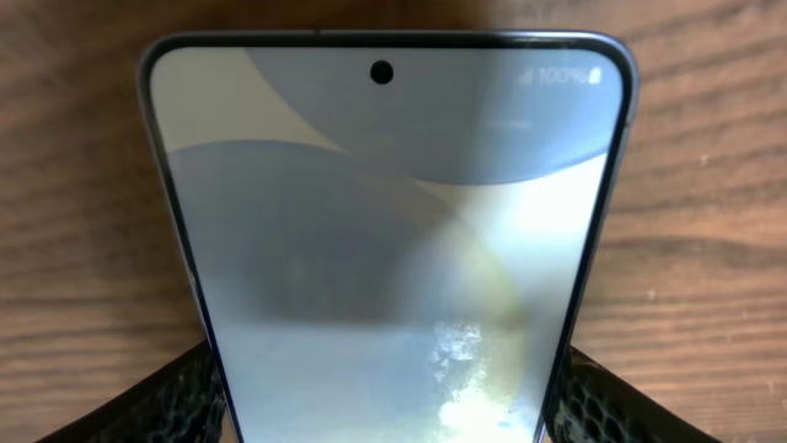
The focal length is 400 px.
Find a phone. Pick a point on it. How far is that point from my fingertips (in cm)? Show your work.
Where the fingertips would meet: at (389, 363), depth ~ 9.5 cm
Phone: at (394, 246), depth ~ 7.1 cm
Ahead = object depth - fingertip depth = 7.1 - 9.5 = -2.4 cm
Right of the fingertips ~ 0.1 cm
Down from the fingertips ~ -2.9 cm
Distance = sqrt(ahead**2 + right**2 + down**2) = sqrt((-2.4)**2 + 0.1**2 + (-2.9)**2) = 3.8 cm
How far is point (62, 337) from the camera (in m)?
0.10
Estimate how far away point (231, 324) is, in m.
0.08
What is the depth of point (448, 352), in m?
0.08
